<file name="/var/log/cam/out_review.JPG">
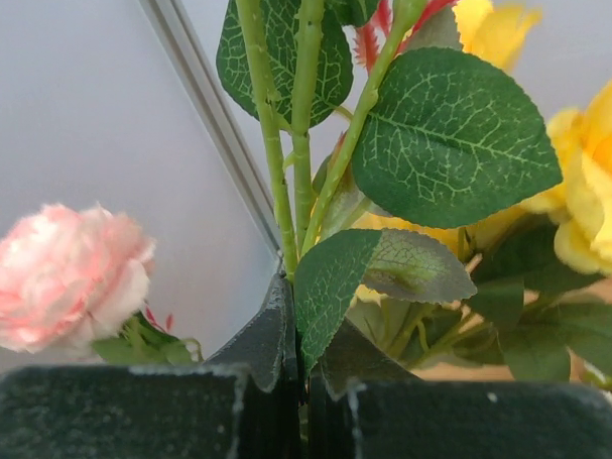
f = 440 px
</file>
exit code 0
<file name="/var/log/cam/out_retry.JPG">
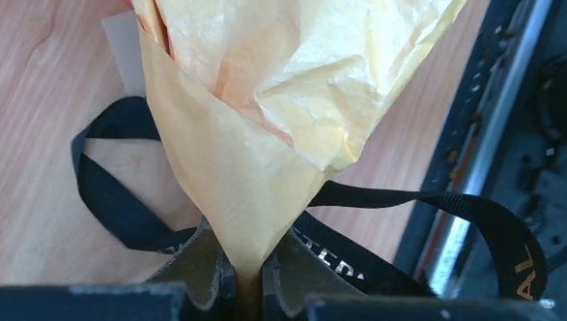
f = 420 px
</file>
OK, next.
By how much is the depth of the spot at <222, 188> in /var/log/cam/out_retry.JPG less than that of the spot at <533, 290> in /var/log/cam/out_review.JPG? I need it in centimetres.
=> 6.8 centimeters
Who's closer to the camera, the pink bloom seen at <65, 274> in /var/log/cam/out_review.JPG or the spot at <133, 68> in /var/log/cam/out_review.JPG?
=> The pink bloom seen at <65, 274> in /var/log/cam/out_review.JPG
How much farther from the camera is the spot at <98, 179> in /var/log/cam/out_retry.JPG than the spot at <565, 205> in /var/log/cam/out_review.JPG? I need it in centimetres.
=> 10.5 centimeters
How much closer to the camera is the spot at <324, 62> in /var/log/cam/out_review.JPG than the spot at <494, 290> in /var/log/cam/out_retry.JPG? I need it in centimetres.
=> 18.8 centimeters
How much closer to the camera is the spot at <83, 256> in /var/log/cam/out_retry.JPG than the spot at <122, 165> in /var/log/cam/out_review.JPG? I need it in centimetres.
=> 19.7 centimeters
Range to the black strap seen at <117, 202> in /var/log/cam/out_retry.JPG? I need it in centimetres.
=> ~23.7 centimeters
